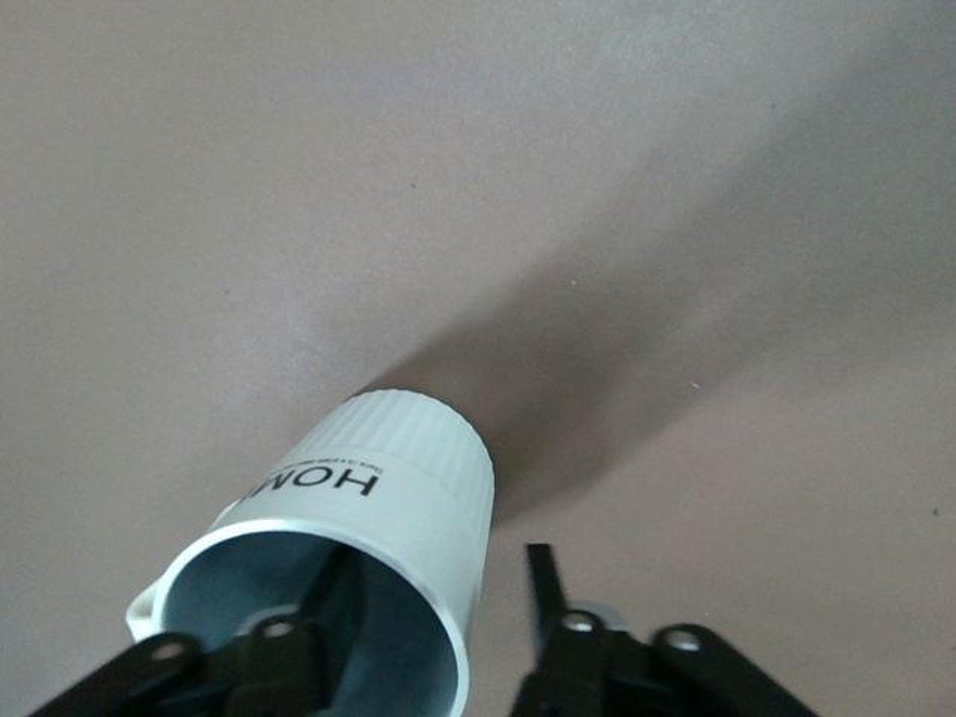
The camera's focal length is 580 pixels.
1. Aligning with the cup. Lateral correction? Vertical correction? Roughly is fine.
In the plane at right angles to the fingers, the tool must move to align with the cup by 0.01 metres to the left and 0.03 metres up.
